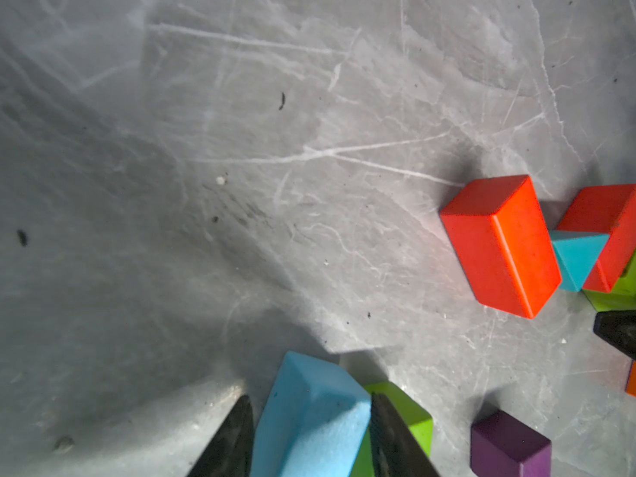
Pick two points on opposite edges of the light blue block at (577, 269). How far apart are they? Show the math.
Actual span ≈ 3.0 cm
Opposite edges: (576, 291), (579, 232)
Span in the image = √((579 − 576)² + (291 − 232)²) = 59 px
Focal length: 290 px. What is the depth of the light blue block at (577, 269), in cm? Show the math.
Distance from the camera = focal length × actual span / span in the image = 290 × 3.0 / 59 = 14.7 cm
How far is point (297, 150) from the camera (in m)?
0.11
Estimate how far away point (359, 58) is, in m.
0.12
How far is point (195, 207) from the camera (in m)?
0.10
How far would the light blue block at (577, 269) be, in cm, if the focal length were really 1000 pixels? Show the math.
Distance from the camera = focal length × actual span / span in the image = 1000 × 3.0 / 59 = 50.8 cm
